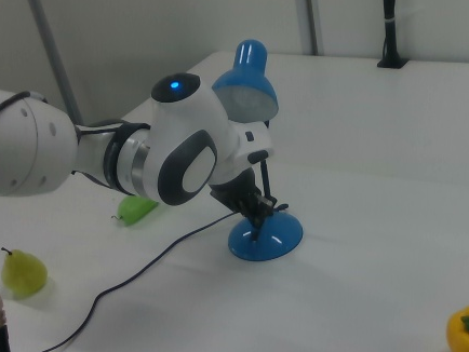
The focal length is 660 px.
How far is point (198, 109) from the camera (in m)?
0.891
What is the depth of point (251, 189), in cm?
105.7
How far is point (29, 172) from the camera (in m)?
0.669
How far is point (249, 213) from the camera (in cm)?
110.9
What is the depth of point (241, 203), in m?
1.082
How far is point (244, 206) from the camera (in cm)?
108.7
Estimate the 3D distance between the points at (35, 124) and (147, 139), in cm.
22.2
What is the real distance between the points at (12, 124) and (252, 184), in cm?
46.1
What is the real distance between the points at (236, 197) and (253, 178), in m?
0.041
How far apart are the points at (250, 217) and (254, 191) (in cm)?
8.4
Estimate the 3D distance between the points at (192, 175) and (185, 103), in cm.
9.8
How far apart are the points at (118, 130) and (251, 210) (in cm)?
28.1
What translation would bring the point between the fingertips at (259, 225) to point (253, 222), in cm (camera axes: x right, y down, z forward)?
-1.0, -0.5, -2.3
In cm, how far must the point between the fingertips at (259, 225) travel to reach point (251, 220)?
3.0
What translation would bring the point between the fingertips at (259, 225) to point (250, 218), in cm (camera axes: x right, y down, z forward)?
-1.4, -1.3, -3.0
